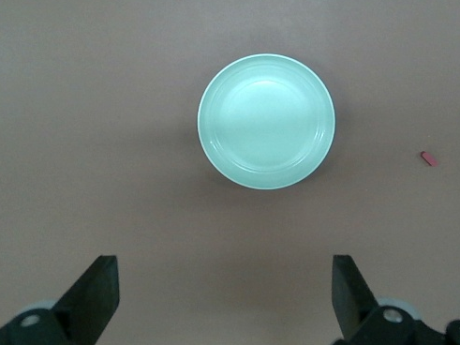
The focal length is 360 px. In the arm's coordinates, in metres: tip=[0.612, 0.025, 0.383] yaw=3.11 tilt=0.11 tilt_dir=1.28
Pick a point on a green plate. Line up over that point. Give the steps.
Green plate: pixel (266, 122)
Going straight down, the gripper lands at: (249, 116)
Gap right in the image ≈ 0.024 m
Gap up in the image ≈ -0.009 m
Image right, in the arm's axes = (cos(yaw), sin(yaw)) = (cos(3.11), sin(3.11)) = (-1.000, 0.032)
Image up, in the arm's axes = (-sin(yaw), cos(yaw)) = (-0.032, -1.000)
Move = gap right × image right + gap up × image up = 0.024 × (-1.000, 0.032) + (-0.009) × (-0.032, -1.000) = (-0.024, 0.010) m
Target = tip + move = (0.612, 0.025) + (-0.024, 0.010) = (0.588, 0.035) m
Distance to move = √((-0.024)² + 0.010²) = 0.026 m
Lined up before the move (within 0.02 m)? 0.026 ≥ 0.02, so no
